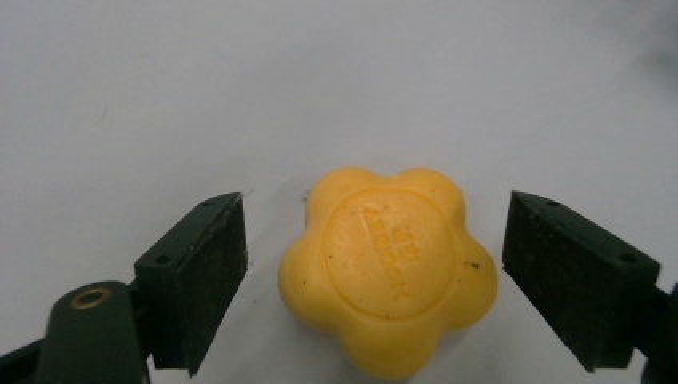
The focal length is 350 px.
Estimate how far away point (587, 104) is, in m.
0.16
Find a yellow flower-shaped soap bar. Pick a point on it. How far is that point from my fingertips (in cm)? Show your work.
Where the fingertips would meet: pixel (368, 215), depth ≈ 11.4 cm
Yellow flower-shaped soap bar: pixel (389, 272), depth ≈ 9.6 cm
Ahead = object depth - fingertip depth = 9.6 - 11.4 = -1.8 cm
Right of the fingertips ≈ 0.4 cm
Down from the fingertips ≈ 1.5 cm
Straight-line distance = √(ahead² + right² + down²) = √((-1.8)² + 0.4² + 1.5²) = 2.4 cm
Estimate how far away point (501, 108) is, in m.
0.16
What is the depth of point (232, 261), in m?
0.09
